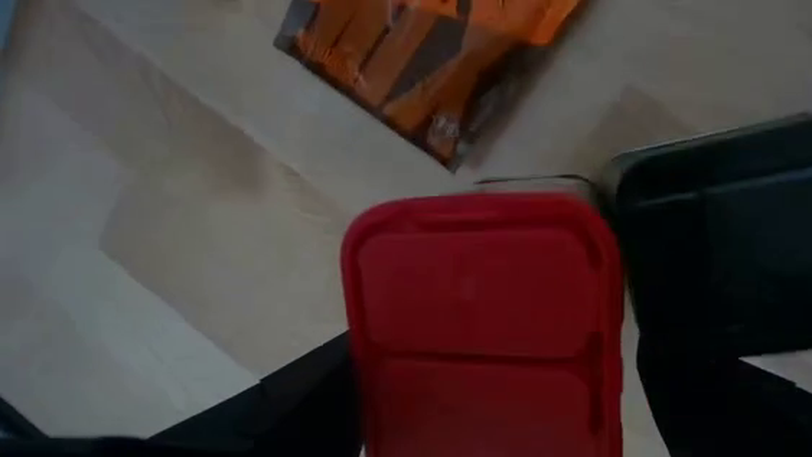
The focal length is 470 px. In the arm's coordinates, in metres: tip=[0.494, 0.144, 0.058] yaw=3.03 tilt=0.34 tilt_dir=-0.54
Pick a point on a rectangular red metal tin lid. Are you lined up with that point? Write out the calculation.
Rectangular red metal tin lid: at (483, 346)
Spot straight below the gripper: (508, 341)
Gap right in the image ≈ 0.002 m
Gap up in the image ≈ 0.010 m
Image right, in the arm's axes = (cos(yaw), sin(yaw)) = (cos(3.03), sin(3.03)) = (-0.994, 0.111)
Image up, in the arm's axes = (-sin(yaw), cos(yaw)) = (-0.111, -0.994)
Move = gap right × image right + gap up × image up = 0.002 × (-0.994, 0.111) + 0.010 × (-0.111, -0.994) = (-0.003, -0.010) m
Target = tip + move = (0.494, 0.144) + (-0.003, -0.010) = (0.491, 0.134) m
Distance to move = √((-0.003)² + (-0.010)²) = 0.010 m
Lined up (within 0.02 m)? 0.010 < 0.02, so yes
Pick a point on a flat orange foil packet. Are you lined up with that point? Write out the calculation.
Flat orange foil packet: at (431, 52)
Spot straight below the gripper: (508, 341)
Gap right in the image ≈ -0.029 m
Gap up in the image ≈ 0.070 m
Image right, in the arm's axes = (cos(yaw), sin(yaw)) = (cos(3.03), sin(3.03)) = (-0.994, 0.111)
Image up, in the arm's axes = (-sin(yaw), cos(yaw)) = (-0.111, -0.994)
Move = gap right × image right + gap up × image up = -0.029 × (-0.994, 0.111) + 0.070 × (-0.111, -0.994) = (0.021, -0.073) m
Target = tip + move = (0.494, 0.144) + (0.021, -0.073) = (0.515, 0.071) m
Distance to move = √(0.021² + (-0.073)²) = 0.076 m
Lined up (within 0.02 m)? 0.076 ≥ 0.02, so no
